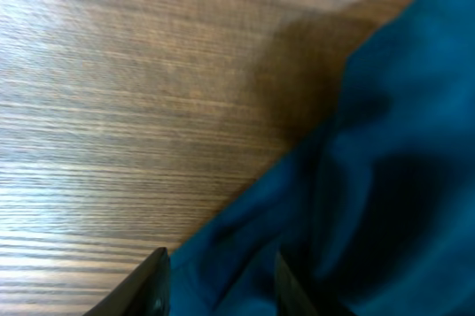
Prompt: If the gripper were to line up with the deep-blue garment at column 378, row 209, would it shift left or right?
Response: right

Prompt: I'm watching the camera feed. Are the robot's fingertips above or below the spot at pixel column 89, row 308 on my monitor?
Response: above

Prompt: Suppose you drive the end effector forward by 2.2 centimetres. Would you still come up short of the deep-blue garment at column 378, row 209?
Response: yes

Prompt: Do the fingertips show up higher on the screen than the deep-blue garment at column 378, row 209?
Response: no

